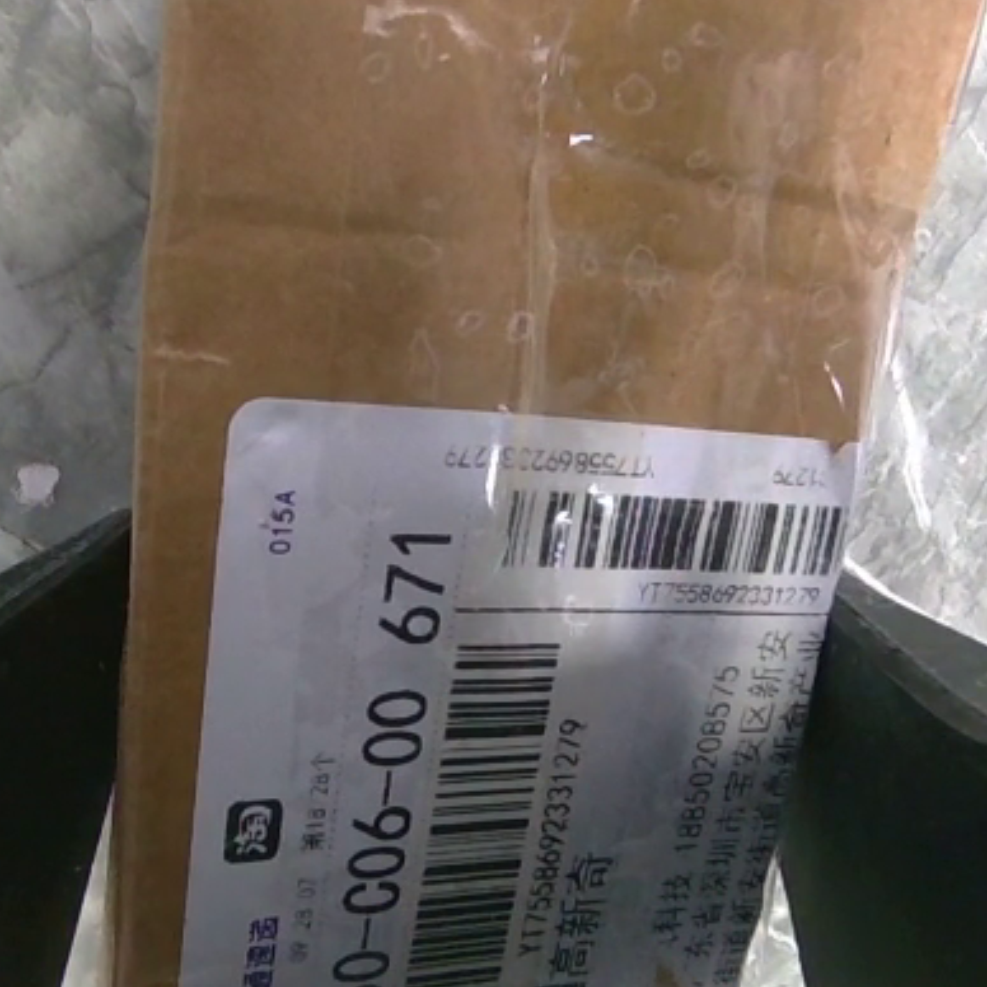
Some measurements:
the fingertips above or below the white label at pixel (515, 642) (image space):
above
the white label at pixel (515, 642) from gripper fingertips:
5.4 centimeters
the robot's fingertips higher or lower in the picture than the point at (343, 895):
higher
